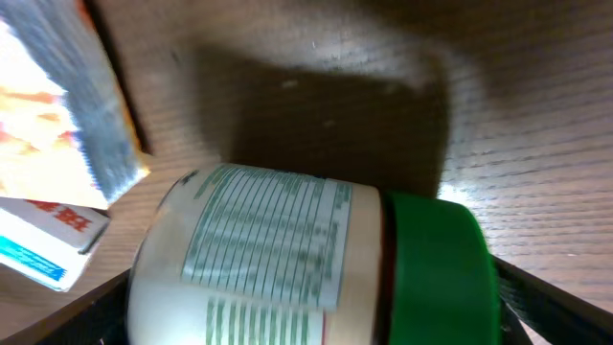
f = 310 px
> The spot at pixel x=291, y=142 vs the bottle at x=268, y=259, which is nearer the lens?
Should be the bottle at x=268, y=259.
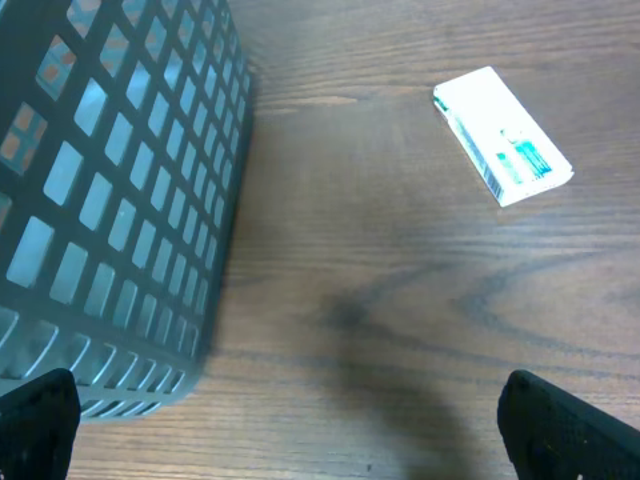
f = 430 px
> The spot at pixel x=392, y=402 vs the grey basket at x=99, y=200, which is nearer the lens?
Should be the grey basket at x=99, y=200.
